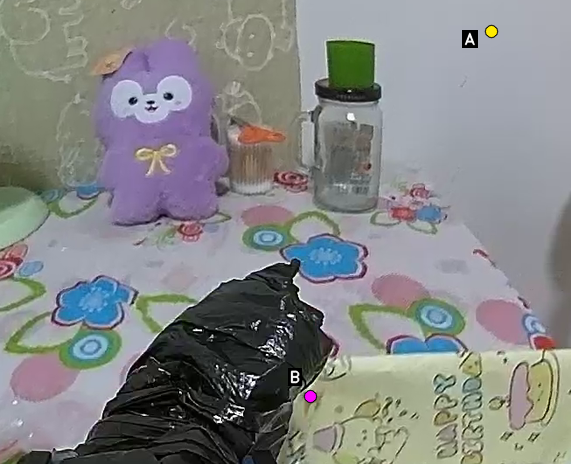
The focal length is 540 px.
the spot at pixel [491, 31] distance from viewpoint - 67.8 cm
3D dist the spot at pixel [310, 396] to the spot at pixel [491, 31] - 63.7 cm
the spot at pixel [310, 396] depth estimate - 23.2 cm
